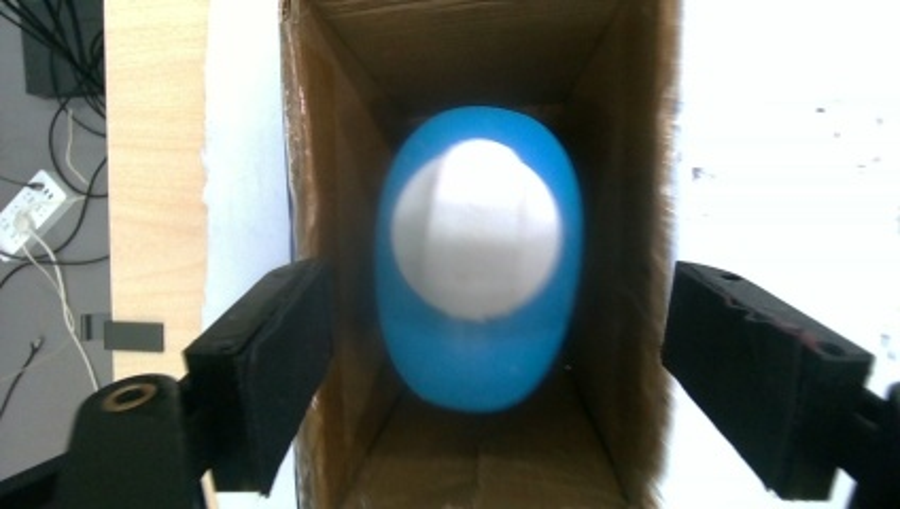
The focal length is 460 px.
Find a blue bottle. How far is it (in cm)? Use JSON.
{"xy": [463, 327], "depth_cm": 9.7}
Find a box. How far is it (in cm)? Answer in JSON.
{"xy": [391, 60], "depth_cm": 17.6}
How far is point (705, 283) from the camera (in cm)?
8.4
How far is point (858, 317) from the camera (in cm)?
26.5
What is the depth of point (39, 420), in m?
1.06
